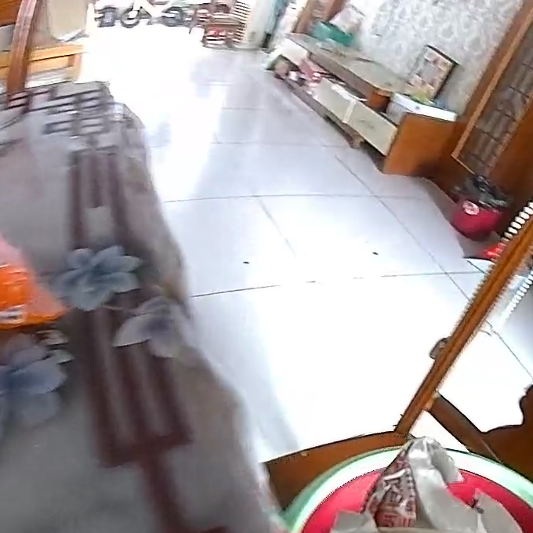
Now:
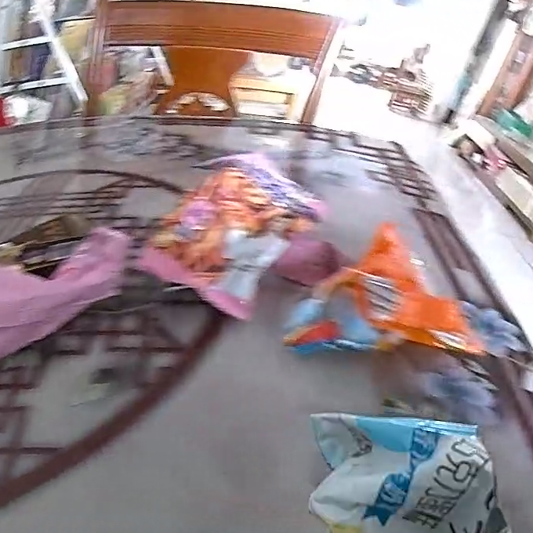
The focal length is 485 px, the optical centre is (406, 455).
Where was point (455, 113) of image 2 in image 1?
[272, 35]
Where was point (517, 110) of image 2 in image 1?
[333, 20]
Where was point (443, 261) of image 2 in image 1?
[76, 204]
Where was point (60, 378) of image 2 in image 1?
out of view
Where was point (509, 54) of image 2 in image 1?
out of view
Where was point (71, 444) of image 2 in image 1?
out of view
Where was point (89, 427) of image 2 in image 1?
out of view
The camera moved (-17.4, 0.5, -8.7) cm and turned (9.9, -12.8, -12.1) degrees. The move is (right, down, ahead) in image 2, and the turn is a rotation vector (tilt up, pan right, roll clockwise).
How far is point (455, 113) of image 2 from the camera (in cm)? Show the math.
Same point in image 1: (272, 35)
Lens distortion: too large to triangulate
Depth ~ 390.5 cm
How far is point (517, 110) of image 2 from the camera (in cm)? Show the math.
Same point in image 1: (333, 20)
Lens distortion: too large to triangulate
Depth ~ 316.4 cm
